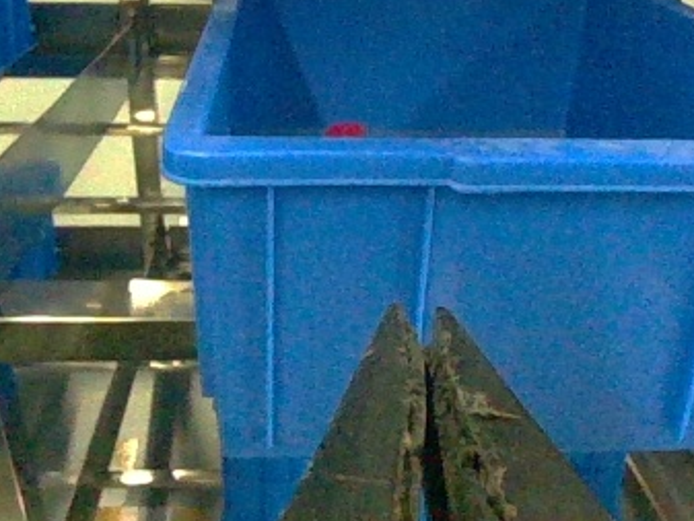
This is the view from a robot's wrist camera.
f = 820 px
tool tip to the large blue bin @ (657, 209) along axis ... 21 cm.
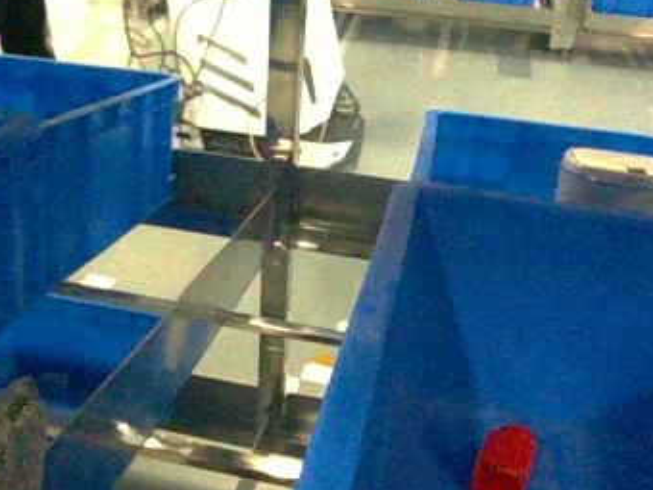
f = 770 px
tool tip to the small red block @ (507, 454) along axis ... 28 cm.
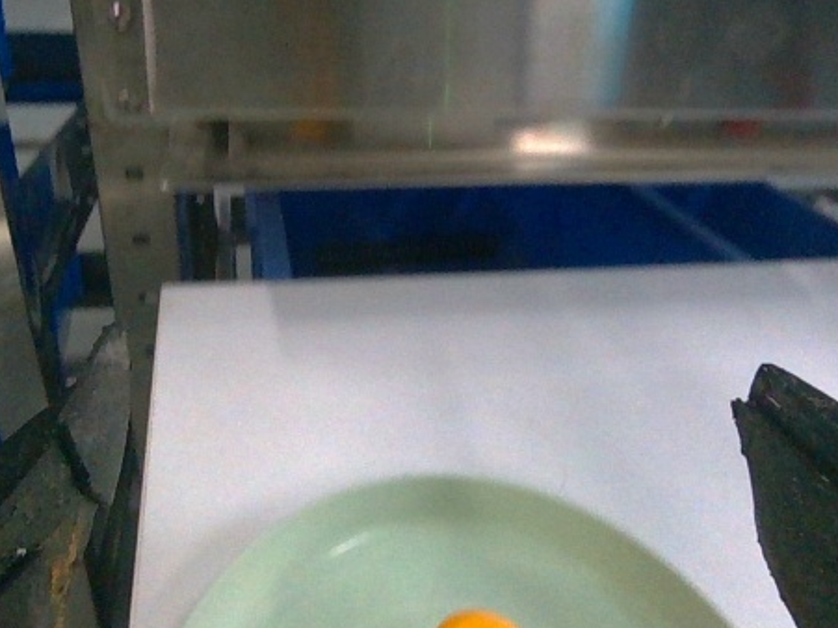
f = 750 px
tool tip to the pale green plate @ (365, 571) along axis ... 9 cm.
